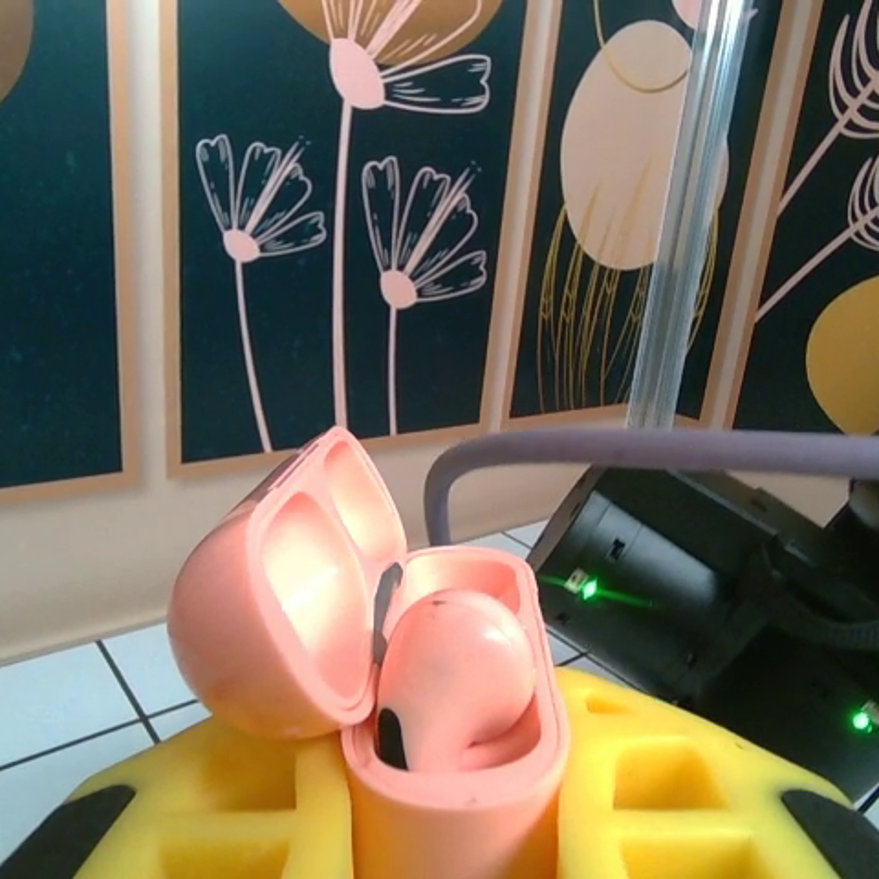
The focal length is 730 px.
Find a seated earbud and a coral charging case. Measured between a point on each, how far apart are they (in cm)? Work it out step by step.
Seated earbud: pixel (456, 685), depth ≈ 6.5 cm
Coral charging case: pixel (273, 594), depth ≈ 5.9 cm
Offset in the image plane ≈ 1.8 cm
Depth offset = 6.5 - 5.9 = 0.6 cm
Total distance = sqrt(offset in the image plane^2 + depth offset^2) = sqrt(1.8^2 + 0.6^2) = 1.9 cm
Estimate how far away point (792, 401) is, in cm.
78.5
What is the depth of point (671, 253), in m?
0.850
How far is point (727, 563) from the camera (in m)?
0.207
